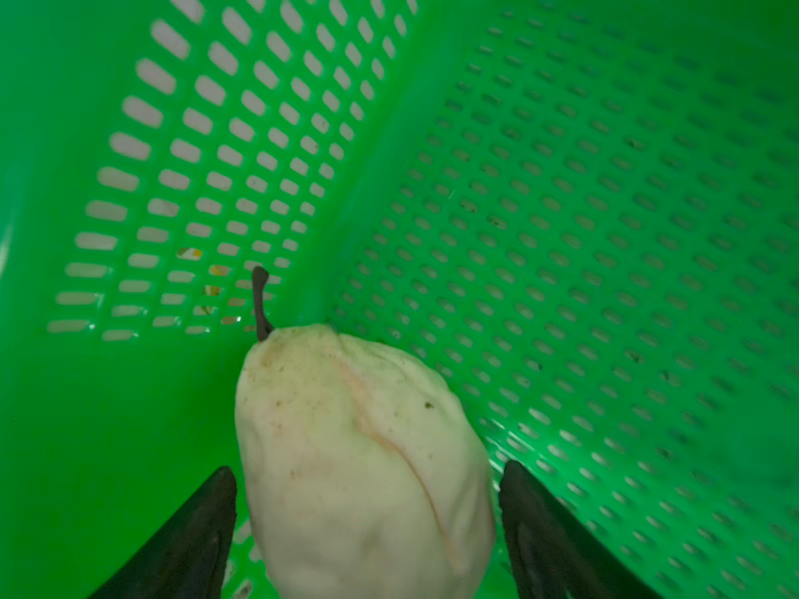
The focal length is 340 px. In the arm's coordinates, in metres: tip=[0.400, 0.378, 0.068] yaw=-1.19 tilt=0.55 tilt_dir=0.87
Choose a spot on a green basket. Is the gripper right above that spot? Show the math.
Green basket: at (543, 192)
Where the gripper would land: (365, 484)
Error right in the picture ≈ 0.053 m
Error up in the picture ≈ 0.083 m
Picture right, in the arm's axes = (cos(yaw), sin(yaw)) = (cos(-1.19), sin(-1.19)) = (0.372, -0.928)
Picture up, in the arm's axes = (-sin(yaw), cos(yaw)) = (0.928, 0.372)
Move = error right * picture right + error up * picture up = 0.053 * (0.372, -0.928) + 0.083 * (0.928, 0.372) = (0.097, -0.018) m
Target = tip + move = (0.400, 0.378) + (0.097, -0.018) = (0.497, 0.360) m
Length of the move = sqrt(0.097^2 + (-0.018)^2) = 0.099 m
Lined up (within 0.02 m)? 0.099 >= 0.02, so no
